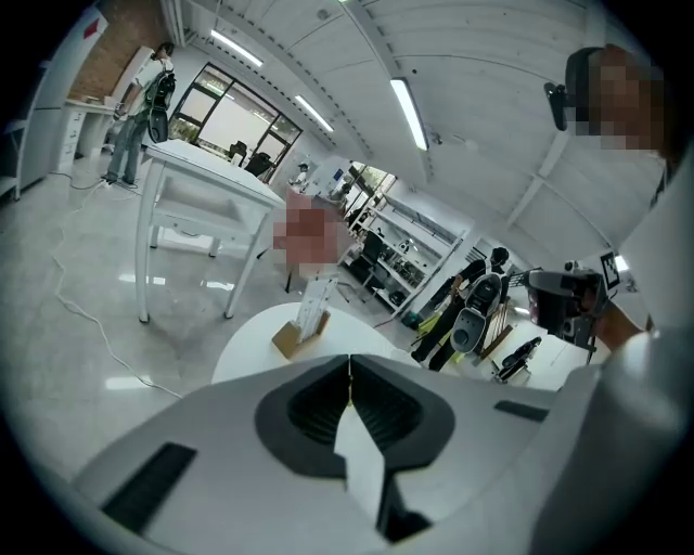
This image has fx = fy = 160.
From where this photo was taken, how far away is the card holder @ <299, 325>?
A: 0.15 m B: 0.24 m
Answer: B
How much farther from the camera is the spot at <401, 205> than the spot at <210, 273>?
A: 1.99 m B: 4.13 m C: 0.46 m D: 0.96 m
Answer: A
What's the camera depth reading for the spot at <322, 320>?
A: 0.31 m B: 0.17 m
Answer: A
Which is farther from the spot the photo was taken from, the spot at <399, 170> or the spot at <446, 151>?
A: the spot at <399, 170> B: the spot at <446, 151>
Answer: A
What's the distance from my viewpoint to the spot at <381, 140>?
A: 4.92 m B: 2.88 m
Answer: B
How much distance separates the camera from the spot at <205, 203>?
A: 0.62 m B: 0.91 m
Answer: A
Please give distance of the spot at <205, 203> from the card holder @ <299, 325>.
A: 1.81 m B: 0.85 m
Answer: B
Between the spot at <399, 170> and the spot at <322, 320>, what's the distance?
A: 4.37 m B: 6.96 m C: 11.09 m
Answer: A
